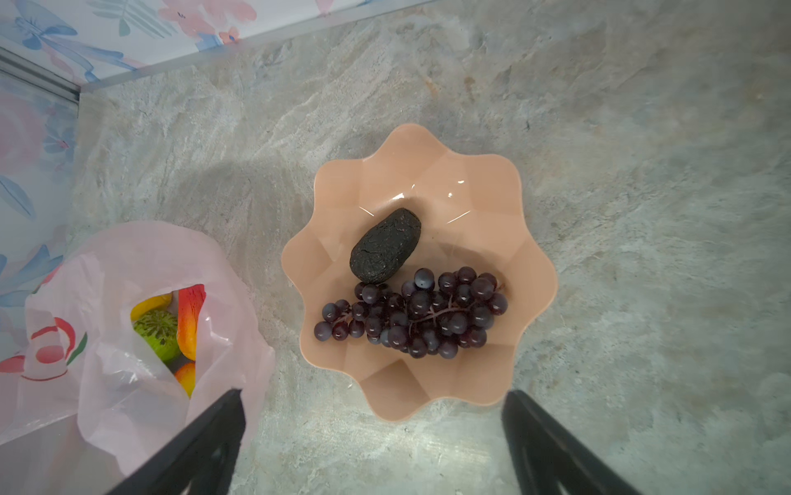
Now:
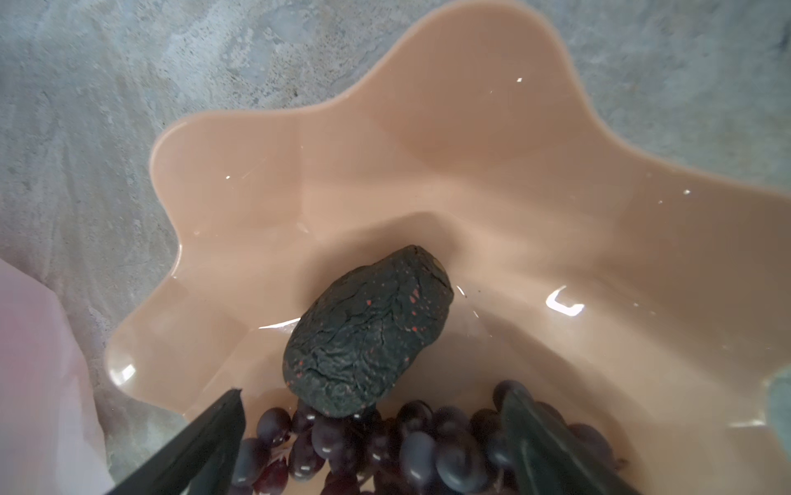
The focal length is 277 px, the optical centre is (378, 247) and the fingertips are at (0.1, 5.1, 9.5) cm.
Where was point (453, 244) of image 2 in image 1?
[422, 211]
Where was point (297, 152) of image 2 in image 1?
[359, 174]
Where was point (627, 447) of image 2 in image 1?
[504, 279]
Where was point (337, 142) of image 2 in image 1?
[373, 170]
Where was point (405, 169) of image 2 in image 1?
[401, 180]
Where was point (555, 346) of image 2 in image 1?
[472, 248]
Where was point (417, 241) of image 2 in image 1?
[405, 207]
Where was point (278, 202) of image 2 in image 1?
[350, 197]
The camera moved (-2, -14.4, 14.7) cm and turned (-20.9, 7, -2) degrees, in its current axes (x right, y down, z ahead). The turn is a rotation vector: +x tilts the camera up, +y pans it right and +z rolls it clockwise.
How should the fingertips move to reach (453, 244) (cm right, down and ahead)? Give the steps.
Same point in image 1: (422, 211)
Lens distortion: small
With the camera's turn undone = (422, 211) rotated by (20.9, -7, 2) degrees = (394, 100)
Disparity in y = 100 - 244 = -144 px
Pixels from centre = 100 - 247 = -147 px
Depth = (focal length * move down - pixels from centre * move ahead) / disparity = (277 * (-14.4) - (-147) * 14.7) / (-144) = (-3988.8 - (-2160.9)) / (-144) = -1827.9 / (-144) = 12.7 cm
Right of the camera = (x - centre x) * depth / focal length = (453 - 378) * 12.7 / 277 = 3.4 cm
Down from the camera = (y - centre y) * depth / focal length = (244 - 247) * 12.7 / 277 = -0.1 cm
From the fingertips = (right, down, depth) - fingertips = (3.4, -0.1, 12.7) - (0.1, 5.1, 9.5) = (3.3, -5.2, 3.2) cm
Would closing now pinch that exact spot? no
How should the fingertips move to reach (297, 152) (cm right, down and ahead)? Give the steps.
Same point in image 1: (359, 174)
Lens distortion: small, but non-square pixels can throw off triangulation
Depth: about 10.3 cm
Right of the camera: about -3.0 cm
Down from the camera: about -3.3 cm
From the fingertips = (right, down, depth) - fingertips = (-3.0, -3.3, 10.3) - (0.1, 5.1, 9.5) = (-3.1, -8.4, 0.8) cm
Would closing now pinch that exact spot? no
